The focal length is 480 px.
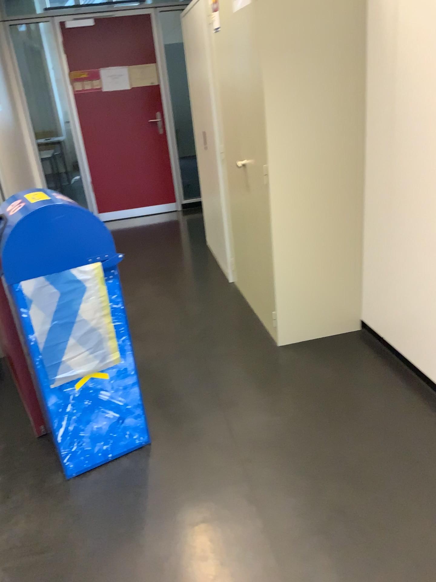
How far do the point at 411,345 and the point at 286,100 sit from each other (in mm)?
1278

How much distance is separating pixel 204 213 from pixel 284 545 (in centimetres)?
305

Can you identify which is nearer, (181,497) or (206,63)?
(181,497)

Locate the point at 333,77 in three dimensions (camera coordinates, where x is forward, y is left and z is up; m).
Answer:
(2.24, -0.54, 0.96)

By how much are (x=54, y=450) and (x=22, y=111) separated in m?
3.52

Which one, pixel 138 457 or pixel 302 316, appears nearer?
pixel 138 457

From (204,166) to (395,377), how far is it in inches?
91.9

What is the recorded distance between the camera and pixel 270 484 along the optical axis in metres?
1.80

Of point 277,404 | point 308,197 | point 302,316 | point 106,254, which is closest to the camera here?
point 106,254

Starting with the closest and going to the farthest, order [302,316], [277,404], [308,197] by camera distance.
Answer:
[277,404] < [308,197] < [302,316]

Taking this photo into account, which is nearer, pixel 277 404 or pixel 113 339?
pixel 113 339

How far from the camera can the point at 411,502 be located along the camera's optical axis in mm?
1657

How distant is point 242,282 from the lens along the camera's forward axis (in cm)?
330

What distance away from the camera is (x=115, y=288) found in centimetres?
181

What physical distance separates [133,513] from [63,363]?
0.60m

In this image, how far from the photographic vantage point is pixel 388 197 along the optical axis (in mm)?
2268

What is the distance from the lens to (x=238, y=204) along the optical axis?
3.09 meters

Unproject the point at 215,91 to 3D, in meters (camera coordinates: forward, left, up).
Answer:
(3.05, 0.01, 1.22)

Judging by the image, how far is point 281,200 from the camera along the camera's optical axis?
7.87 ft

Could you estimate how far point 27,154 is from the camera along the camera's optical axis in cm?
445

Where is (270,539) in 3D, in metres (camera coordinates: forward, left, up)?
(1.59, -0.17, -0.83)

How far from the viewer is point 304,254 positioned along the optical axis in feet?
8.36

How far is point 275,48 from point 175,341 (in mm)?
1642
